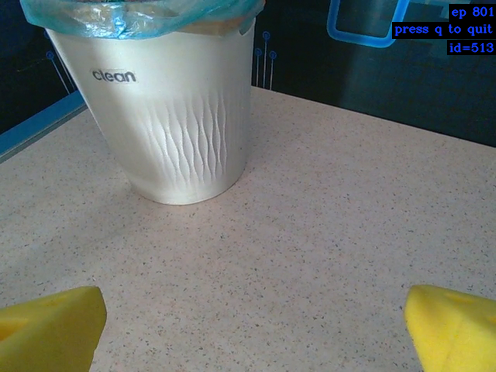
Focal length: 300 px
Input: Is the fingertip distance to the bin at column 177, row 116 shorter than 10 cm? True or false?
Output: false
